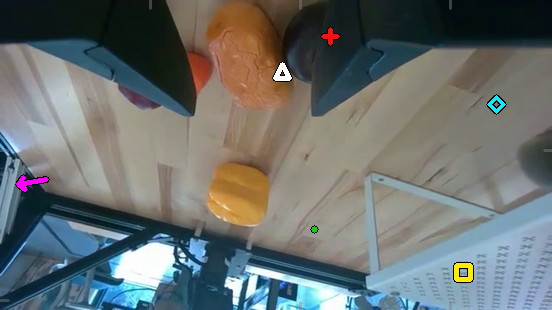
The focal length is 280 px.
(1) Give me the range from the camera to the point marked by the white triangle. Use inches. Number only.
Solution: 8.4
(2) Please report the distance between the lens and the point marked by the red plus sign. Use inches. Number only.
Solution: 3.1
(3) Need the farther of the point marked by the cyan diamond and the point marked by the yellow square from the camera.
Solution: point marked by the cyan diamond
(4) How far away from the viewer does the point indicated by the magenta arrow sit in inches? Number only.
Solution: 18.7
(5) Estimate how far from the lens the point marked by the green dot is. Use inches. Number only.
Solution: 19.5
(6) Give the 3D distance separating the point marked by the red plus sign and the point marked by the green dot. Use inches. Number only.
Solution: 17.8
